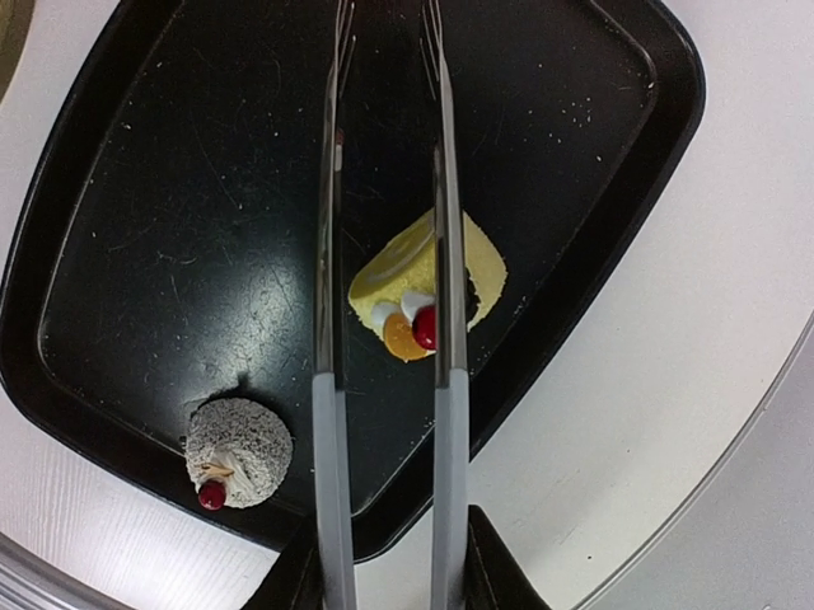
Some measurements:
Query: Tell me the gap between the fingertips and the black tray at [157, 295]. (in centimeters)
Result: 15.3 cm
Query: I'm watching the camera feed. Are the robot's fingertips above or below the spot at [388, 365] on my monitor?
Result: below
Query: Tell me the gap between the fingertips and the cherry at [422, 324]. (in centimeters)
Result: 6.9 cm
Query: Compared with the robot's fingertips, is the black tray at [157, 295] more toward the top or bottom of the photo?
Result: top
